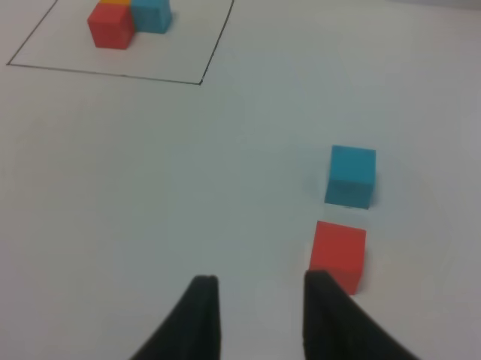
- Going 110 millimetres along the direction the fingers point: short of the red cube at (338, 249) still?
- Yes
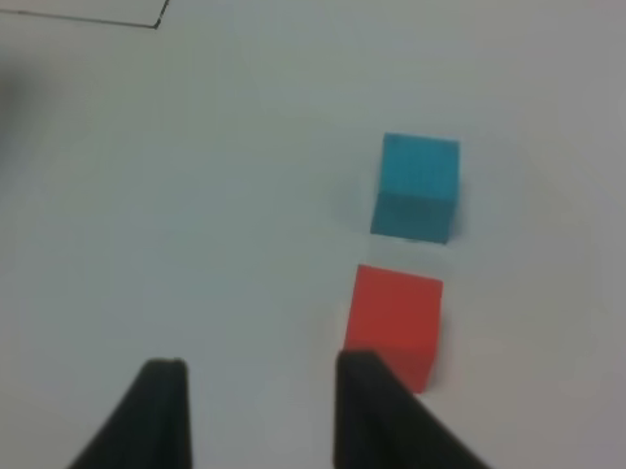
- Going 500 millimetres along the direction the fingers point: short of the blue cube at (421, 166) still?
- No
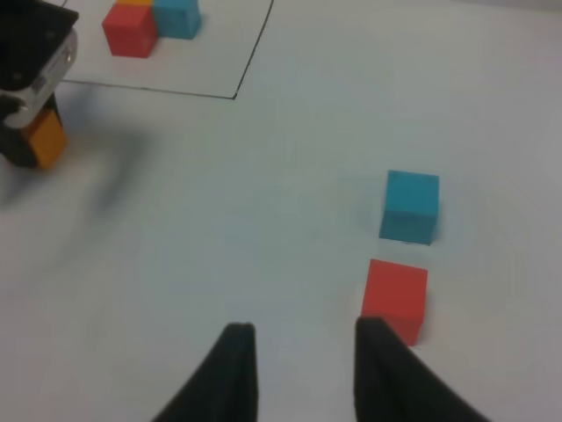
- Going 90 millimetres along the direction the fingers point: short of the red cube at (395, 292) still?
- Yes
